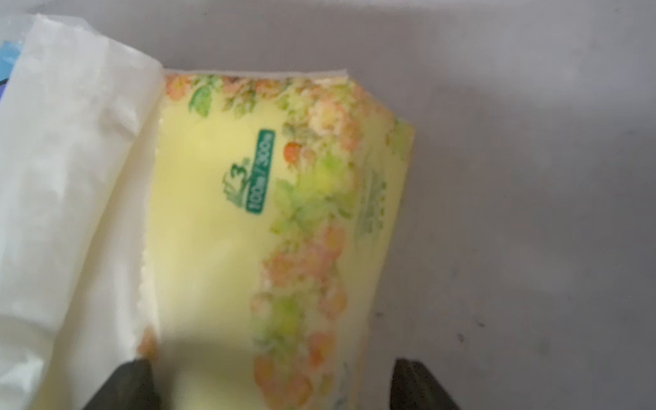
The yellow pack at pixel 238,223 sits 3.2 inches from the camera.
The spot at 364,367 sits 4.9 inches from the camera.
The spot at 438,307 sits 4.7 inches from the camera.
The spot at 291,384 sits 3.1 inches from the camera.
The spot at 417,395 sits 3.6 inches from the camera.
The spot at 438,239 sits 4.7 inches from the camera.
